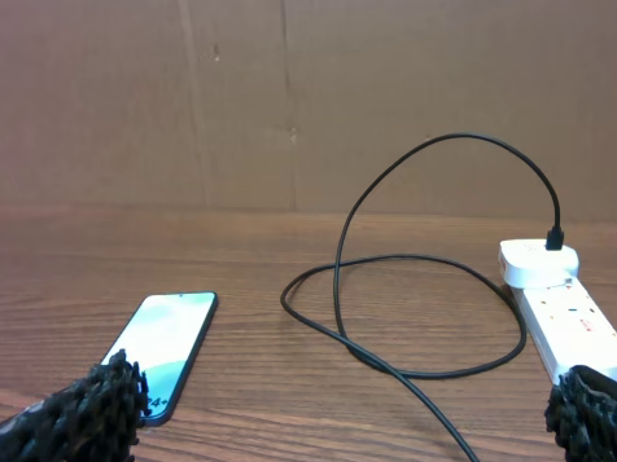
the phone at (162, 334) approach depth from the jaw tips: 23 centimeters
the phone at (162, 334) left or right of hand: left
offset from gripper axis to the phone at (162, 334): 18 centimeters to the left and 17 centimeters down
